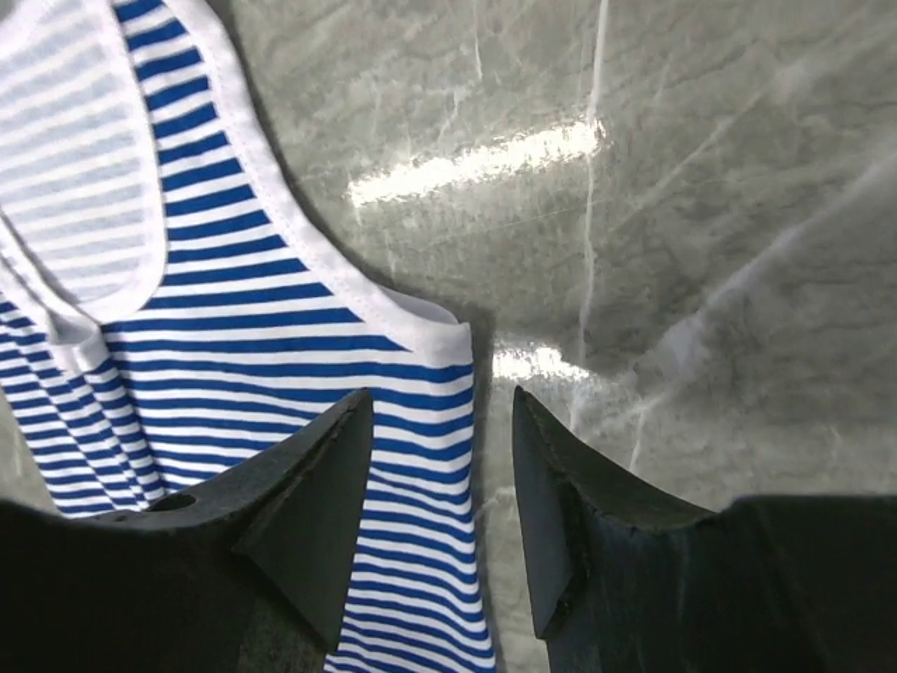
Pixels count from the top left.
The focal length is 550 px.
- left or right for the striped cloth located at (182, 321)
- Left
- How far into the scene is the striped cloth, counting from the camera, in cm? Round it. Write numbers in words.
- Twenty-three centimetres
